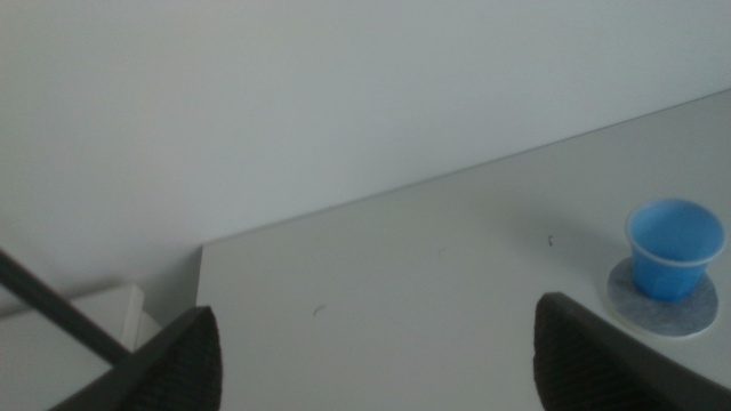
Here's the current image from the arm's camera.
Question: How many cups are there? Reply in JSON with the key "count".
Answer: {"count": 1}

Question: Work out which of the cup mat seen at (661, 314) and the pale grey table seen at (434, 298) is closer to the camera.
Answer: cup mat

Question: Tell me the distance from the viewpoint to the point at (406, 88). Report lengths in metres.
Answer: 0.564

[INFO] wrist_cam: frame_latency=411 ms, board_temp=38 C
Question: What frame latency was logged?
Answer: 411 ms

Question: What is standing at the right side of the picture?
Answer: A blue cup

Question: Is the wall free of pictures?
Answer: Yes, the wall in view is bare.

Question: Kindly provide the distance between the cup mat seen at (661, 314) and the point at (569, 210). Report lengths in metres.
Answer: 0.149

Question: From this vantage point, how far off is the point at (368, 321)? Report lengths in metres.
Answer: 0.543

